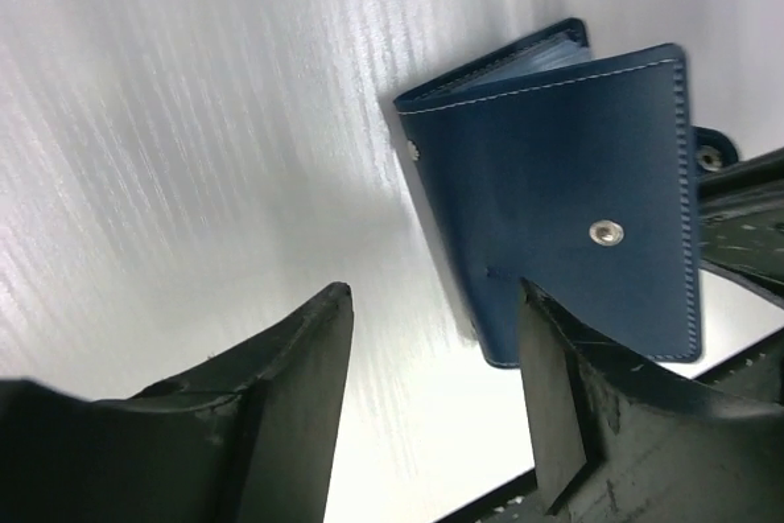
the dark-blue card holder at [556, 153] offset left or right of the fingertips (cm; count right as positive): +3.5
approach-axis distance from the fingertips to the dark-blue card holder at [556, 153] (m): 0.031
